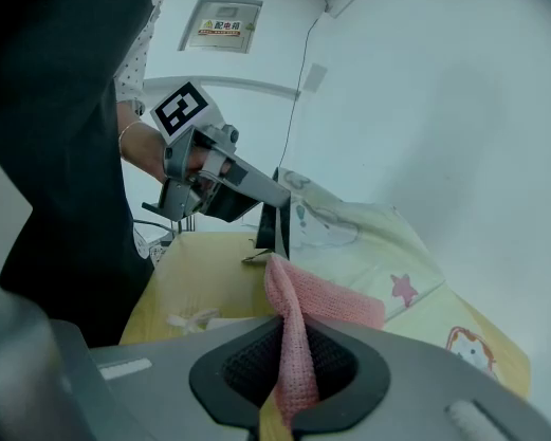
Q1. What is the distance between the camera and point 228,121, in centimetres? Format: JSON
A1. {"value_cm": 96.9}

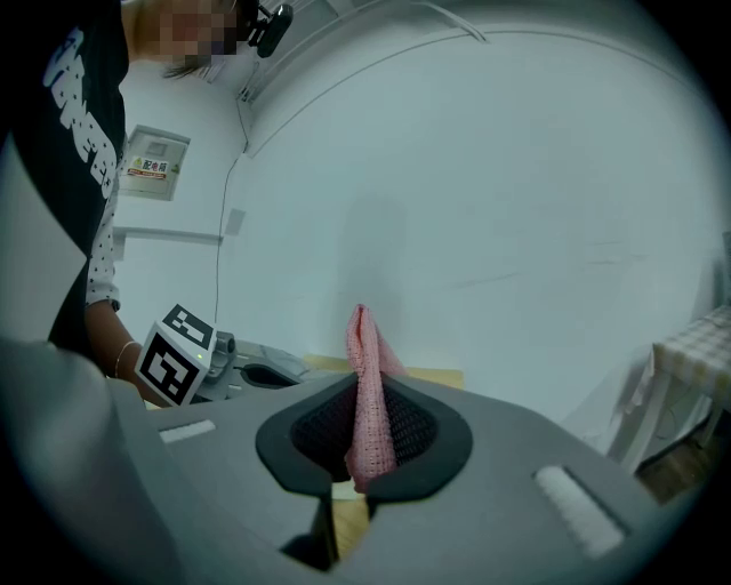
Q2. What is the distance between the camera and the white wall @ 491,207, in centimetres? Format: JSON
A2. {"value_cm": 36.4}

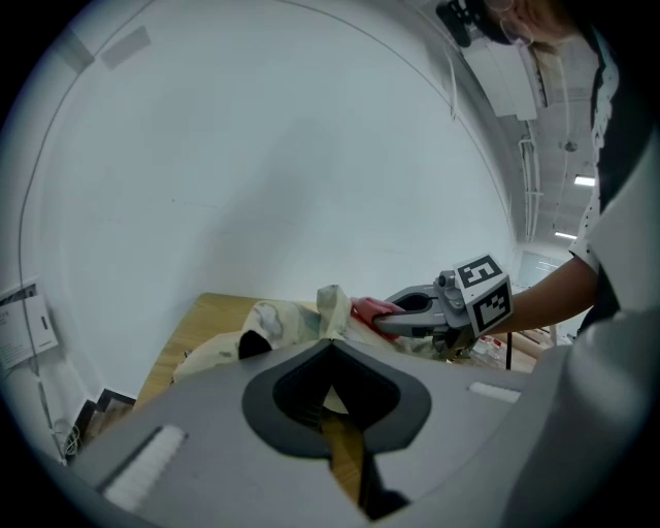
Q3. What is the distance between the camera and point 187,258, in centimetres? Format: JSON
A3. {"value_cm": 34.7}

